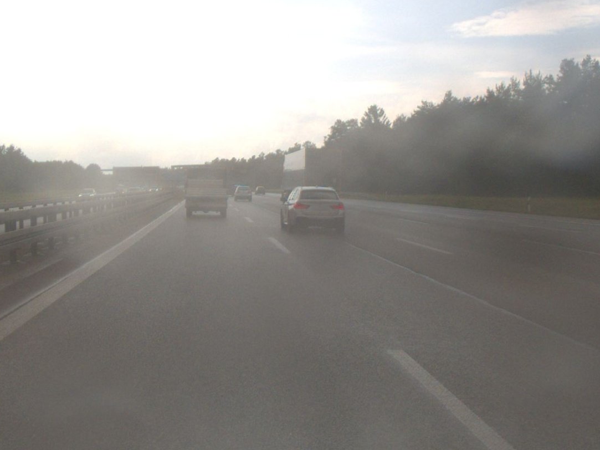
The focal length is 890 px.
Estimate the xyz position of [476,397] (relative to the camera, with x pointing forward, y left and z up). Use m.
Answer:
(6.66, -1.27, -1.19)

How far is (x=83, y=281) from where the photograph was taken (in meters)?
14.1

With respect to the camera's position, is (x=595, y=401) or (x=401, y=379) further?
(x=401, y=379)

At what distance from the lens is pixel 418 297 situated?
1289cm

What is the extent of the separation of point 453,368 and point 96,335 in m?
3.56

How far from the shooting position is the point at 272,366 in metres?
7.77

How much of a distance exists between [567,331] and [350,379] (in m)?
3.78

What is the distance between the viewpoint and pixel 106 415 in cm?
597

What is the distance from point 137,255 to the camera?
19057 mm

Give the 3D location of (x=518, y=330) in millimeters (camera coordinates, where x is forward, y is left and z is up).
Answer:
(9865, -2331, -1070)

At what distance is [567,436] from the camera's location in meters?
5.76

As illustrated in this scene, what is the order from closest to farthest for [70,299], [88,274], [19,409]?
[19,409] < [70,299] < [88,274]

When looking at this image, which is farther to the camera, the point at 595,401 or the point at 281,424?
the point at 595,401

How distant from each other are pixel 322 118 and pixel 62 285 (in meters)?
48.3

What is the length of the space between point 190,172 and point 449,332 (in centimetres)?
3460

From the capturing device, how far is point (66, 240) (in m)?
22.8

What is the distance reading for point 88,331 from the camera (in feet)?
30.4

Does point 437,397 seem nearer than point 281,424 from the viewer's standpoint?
No

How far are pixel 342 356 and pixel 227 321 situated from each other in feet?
8.33

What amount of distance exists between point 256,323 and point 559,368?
3541mm

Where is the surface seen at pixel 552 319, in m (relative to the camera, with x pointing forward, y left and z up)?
(10.73, -2.93, -1.04)

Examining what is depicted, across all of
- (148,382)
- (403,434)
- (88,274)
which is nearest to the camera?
(403,434)

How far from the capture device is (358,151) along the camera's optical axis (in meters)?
61.1
